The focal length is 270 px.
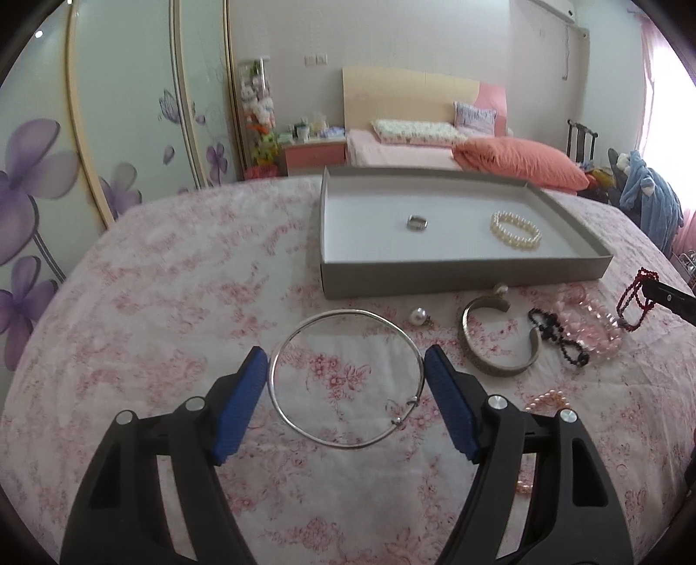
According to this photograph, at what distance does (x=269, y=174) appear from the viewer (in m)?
1.804

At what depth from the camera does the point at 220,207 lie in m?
0.339

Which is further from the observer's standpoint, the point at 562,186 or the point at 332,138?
the point at 332,138

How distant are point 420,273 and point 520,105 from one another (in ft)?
9.449

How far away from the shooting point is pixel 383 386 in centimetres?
15.1

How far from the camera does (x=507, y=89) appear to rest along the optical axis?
1.677 meters

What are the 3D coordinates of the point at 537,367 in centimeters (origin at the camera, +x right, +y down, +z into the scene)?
(13.7, 6.0, 15.0)

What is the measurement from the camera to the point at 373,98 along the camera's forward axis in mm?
1752

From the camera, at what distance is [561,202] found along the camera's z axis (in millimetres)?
375

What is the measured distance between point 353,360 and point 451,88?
2.441 m

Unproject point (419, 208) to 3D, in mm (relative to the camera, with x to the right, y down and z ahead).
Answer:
(88, -92, 311)

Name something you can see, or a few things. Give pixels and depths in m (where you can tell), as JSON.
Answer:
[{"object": "small pink pearl bracelet", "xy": [546, 398]}, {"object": "pink bead bracelet", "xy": [592, 322]}, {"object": "small ring", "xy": [418, 223]}, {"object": "thin silver bangle", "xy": [346, 378]}, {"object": "white pearl bracelet", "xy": [516, 230]}, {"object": "broad metal cuff", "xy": [500, 339], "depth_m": 0.171}]

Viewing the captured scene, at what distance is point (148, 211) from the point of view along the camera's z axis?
1.204ft

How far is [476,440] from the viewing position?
0.201 feet

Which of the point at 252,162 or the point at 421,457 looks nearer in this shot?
the point at 421,457

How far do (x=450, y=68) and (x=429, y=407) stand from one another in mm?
2554

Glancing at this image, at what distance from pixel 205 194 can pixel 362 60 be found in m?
2.060

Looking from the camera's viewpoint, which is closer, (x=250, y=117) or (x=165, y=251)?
(x=165, y=251)
